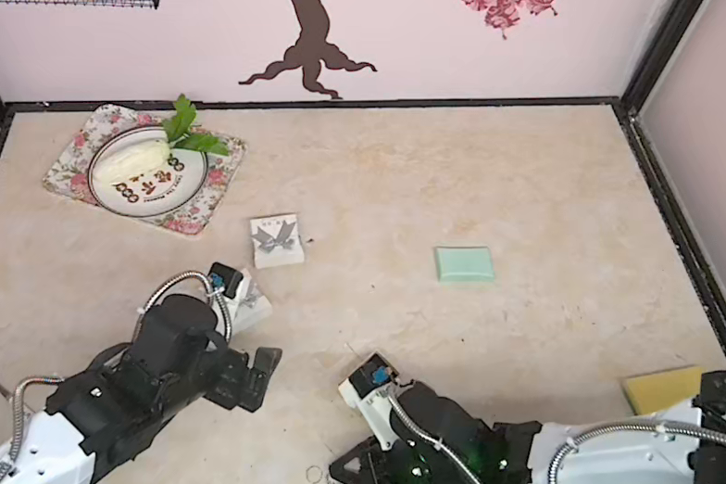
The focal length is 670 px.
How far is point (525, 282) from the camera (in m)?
1.002
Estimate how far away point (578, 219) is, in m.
1.078
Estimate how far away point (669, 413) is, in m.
0.517
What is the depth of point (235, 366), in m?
0.715
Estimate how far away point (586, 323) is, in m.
0.957
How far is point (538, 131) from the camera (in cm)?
119.5
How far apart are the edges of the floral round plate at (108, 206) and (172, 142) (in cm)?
14.7
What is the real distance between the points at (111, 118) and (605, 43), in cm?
90.1
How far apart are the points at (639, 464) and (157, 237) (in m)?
0.727
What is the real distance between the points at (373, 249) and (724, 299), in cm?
54.7
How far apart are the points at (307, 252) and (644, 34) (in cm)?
71.9
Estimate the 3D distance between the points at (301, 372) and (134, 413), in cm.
36.9
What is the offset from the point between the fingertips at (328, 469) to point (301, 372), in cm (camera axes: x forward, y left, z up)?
9.6, 3.1, 8.9
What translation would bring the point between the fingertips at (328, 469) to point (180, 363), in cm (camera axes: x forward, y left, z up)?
-19.7, 14.8, 18.6
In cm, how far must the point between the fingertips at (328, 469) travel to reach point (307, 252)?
31.2
